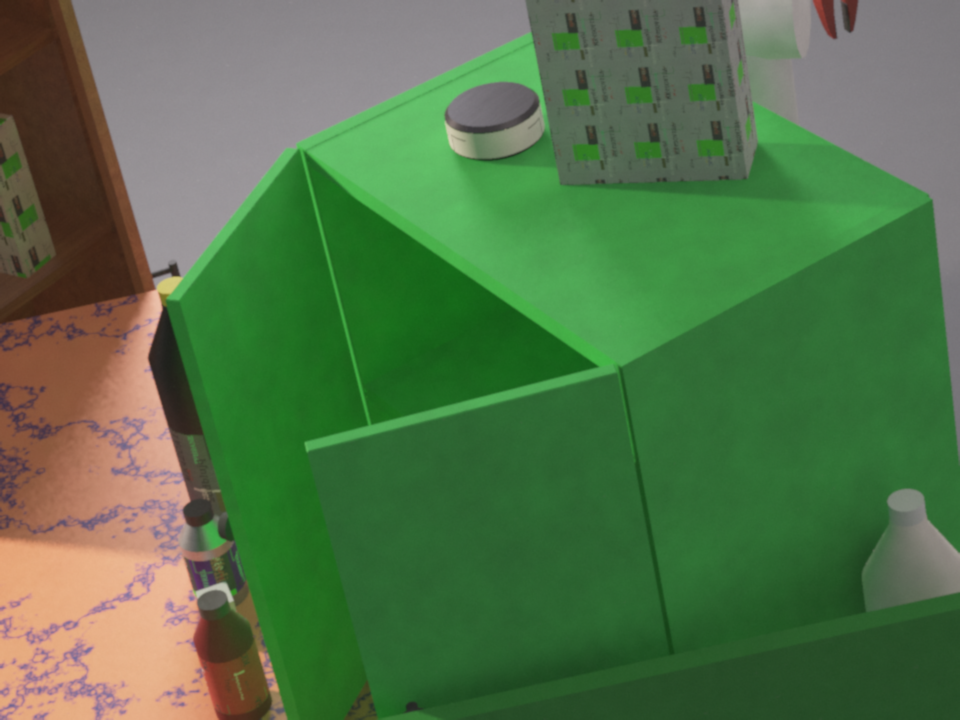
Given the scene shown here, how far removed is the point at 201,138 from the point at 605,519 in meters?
3.027

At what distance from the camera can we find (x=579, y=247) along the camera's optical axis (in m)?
2.258

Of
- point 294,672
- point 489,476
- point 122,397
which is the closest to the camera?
point 489,476

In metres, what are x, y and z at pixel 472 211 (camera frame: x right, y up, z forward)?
(-0.006, 0.126, 2.335)

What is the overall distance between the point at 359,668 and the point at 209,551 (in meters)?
0.218

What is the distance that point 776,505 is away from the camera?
226.5 centimetres

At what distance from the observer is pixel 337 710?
2.635 m

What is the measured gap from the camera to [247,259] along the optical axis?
7.889ft

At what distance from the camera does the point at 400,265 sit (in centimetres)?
258.5

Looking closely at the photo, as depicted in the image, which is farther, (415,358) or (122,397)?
(122,397)

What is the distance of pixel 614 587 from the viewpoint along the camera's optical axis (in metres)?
2.212

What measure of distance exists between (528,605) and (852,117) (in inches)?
105.07

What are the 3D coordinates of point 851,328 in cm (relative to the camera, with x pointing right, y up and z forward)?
(30.0, 2.5, 223.0)

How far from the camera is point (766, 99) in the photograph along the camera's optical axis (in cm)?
254.3

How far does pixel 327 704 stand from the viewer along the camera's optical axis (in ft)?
8.578

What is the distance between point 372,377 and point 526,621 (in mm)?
471

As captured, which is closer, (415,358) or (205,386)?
(205,386)
